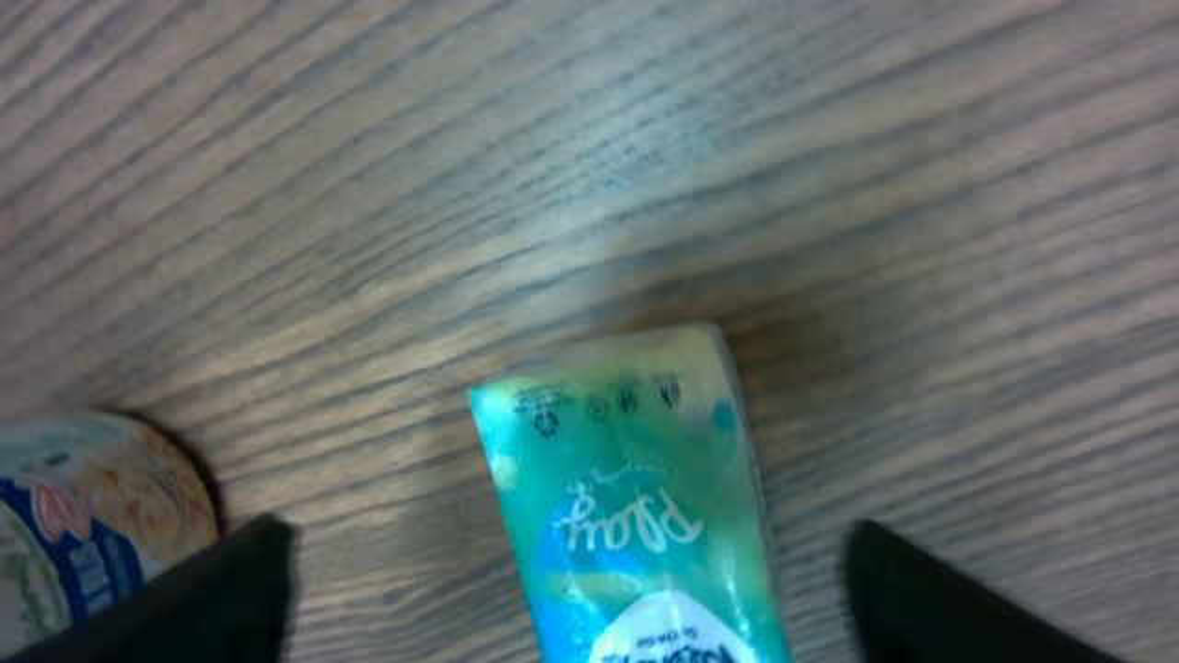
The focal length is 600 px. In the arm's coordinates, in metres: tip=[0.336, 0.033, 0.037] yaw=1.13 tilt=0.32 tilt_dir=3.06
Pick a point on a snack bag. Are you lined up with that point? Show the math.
Snack bag: pixel (612, 426)
Where the gripper would land: (582, 548)
Error right in the picture ≈ 0.005 m
Error up in the picture ≈ 0.021 m
Picture right, in the arm's axes = (cos(yaw), sin(yaw)) = (cos(1.13), sin(1.13)) = (0.427, 0.904)
Picture up, in the arm's axes = (-sin(yaw), cos(yaw)) = (-0.904, 0.427)
Move = error right * picture right + error up * picture up = 0.005 * (0.427, 0.904) + 0.021 * (-0.904, 0.427) = (-0.017, 0.013) m
Goal = tip + move = (0.336, 0.033) + (-0.017, 0.013) = (0.319, 0.046) m
Length of the move = sqrt((-0.017)^2 + 0.013^2) = 0.021 m
Lined up (within 0.02 m)? 0.021 >= 0.02, so no
